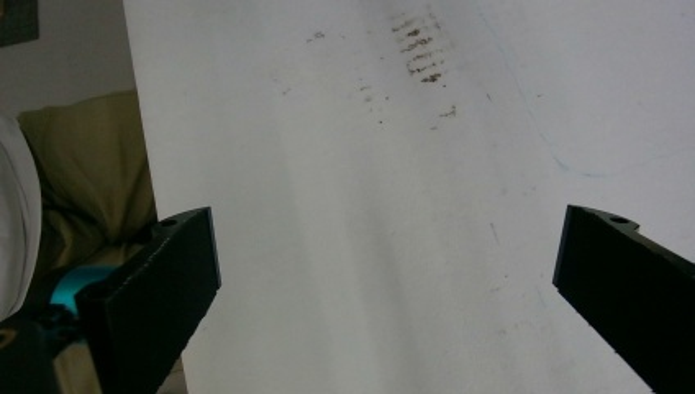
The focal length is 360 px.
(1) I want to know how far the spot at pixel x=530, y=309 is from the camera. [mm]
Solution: 239 millimeters
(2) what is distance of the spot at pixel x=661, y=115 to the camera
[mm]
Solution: 267 millimeters
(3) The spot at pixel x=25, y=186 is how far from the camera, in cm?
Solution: 38.5 centimeters
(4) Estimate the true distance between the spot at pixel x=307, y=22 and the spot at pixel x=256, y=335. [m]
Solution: 0.257 meters
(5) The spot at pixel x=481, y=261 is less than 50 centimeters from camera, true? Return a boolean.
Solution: true
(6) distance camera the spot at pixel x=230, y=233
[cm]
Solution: 26.6 centimeters
